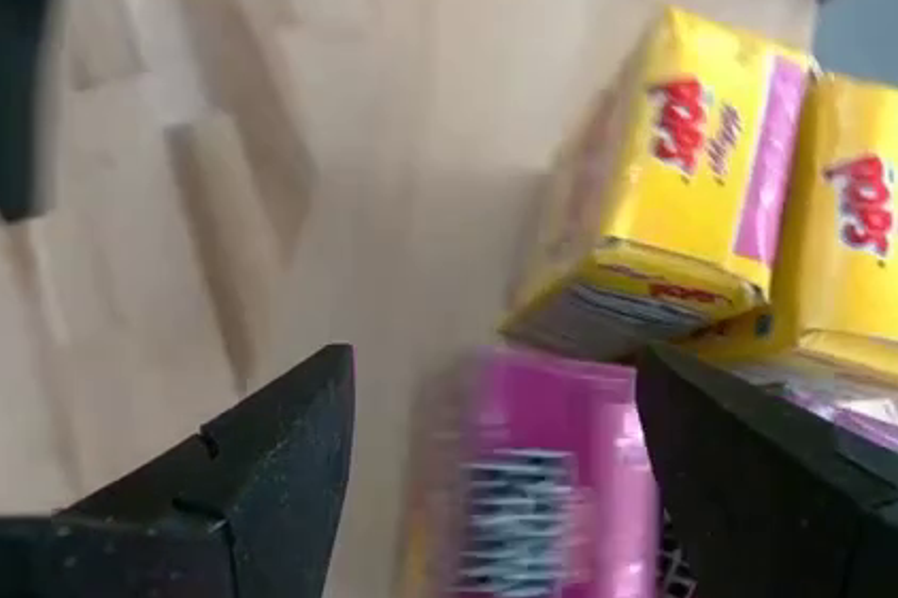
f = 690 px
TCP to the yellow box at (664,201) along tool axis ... 6.0 centimeters
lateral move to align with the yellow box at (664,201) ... 4.2 centimeters to the right
